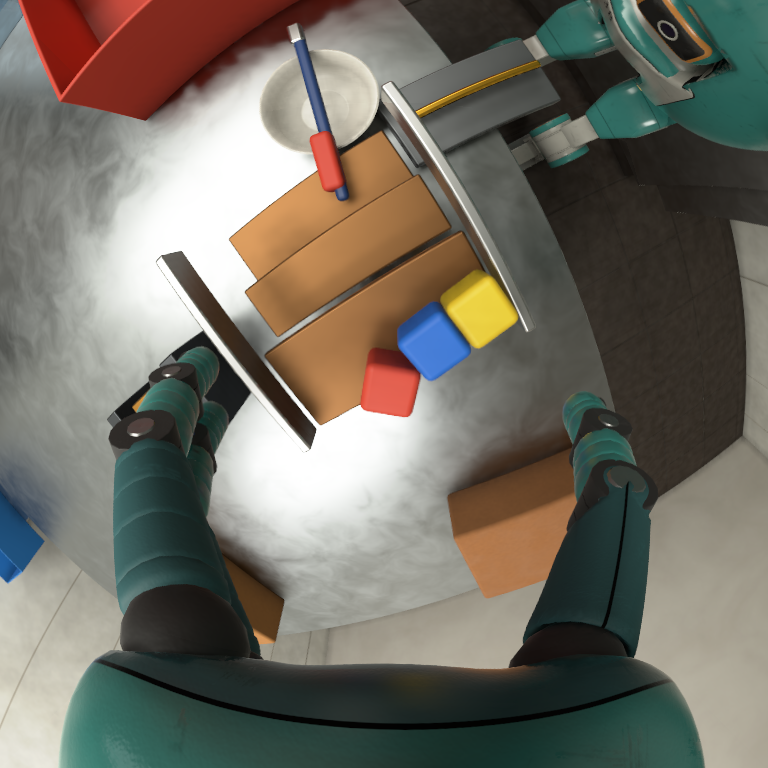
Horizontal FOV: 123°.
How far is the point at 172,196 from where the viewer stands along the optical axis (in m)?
0.290

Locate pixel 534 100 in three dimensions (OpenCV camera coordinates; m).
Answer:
(0.135, -0.255, 0.231)

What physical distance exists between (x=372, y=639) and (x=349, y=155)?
100.92 inches

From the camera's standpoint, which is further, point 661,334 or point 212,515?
point 661,334

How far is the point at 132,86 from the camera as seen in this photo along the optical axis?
0.603ft

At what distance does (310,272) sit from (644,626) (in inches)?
79.57

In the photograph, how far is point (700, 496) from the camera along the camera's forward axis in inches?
55.88

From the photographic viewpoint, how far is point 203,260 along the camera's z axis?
0.322 m

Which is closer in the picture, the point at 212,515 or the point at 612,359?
the point at 212,515

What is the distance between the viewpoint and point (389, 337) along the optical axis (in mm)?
237

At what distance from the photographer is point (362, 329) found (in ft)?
0.769

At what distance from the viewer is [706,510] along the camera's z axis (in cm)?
133.3

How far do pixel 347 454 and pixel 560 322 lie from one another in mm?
286

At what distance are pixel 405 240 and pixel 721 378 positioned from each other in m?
2.023

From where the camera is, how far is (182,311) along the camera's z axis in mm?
346

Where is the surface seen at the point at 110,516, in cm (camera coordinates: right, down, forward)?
(-52.8, 25.6, 51.8)

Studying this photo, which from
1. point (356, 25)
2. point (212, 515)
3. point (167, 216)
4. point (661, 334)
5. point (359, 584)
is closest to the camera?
point (356, 25)

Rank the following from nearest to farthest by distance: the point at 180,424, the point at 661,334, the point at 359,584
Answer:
the point at 180,424 < the point at 359,584 < the point at 661,334

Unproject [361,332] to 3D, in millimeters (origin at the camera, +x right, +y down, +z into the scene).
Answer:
(-15, -34, 235)

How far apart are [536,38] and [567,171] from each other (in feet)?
2.062

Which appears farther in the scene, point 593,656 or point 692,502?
point 692,502

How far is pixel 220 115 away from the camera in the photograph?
255 mm

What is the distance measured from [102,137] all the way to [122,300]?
20.4 centimetres
